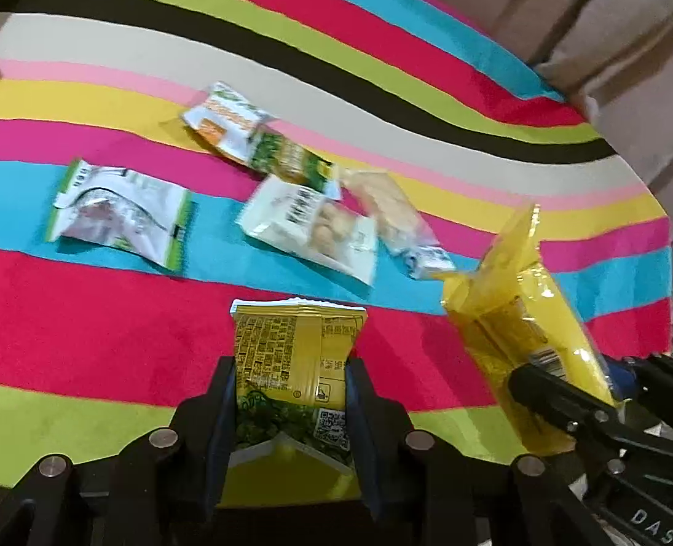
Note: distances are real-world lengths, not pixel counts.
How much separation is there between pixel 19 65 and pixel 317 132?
10.54 inches

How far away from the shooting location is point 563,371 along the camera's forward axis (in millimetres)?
136

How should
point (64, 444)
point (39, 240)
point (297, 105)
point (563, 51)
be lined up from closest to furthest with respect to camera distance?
point (64, 444), point (39, 240), point (297, 105), point (563, 51)

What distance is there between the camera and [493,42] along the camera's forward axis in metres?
0.46

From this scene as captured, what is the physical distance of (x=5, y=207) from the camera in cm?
14.1

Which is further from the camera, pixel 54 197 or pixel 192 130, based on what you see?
pixel 192 130

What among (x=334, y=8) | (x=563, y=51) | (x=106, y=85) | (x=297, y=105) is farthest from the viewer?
(x=563, y=51)

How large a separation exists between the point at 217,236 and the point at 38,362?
0.12m

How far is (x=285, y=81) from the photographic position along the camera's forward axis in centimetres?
32.2

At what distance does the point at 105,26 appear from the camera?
9.09 inches

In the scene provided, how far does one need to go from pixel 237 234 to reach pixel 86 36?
231 millimetres

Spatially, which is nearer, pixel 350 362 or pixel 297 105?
pixel 350 362

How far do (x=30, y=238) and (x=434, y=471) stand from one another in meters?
0.20

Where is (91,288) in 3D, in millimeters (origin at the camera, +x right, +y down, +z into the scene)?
(-113, 8, 149)

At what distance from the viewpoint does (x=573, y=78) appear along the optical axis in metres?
0.47

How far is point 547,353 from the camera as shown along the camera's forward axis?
0.445 ft

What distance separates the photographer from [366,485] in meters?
0.08

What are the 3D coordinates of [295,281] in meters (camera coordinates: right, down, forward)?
(-0.023, 0.005, 0.212)

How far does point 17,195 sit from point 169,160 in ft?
0.33

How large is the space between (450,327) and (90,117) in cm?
28.5

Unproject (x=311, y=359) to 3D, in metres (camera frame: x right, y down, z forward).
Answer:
(-0.007, 0.027, 0.114)

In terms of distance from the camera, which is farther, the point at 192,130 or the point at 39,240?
the point at 192,130

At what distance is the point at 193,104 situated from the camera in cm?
25.4
